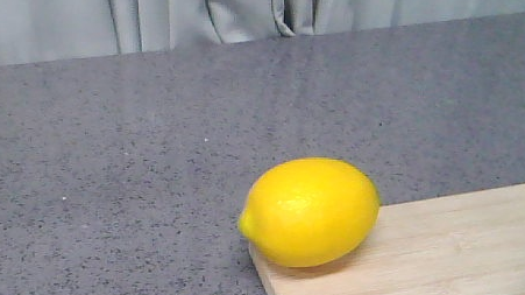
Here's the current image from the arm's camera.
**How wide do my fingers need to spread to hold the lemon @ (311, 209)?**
7.6 cm

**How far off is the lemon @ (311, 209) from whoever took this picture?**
32.1 cm

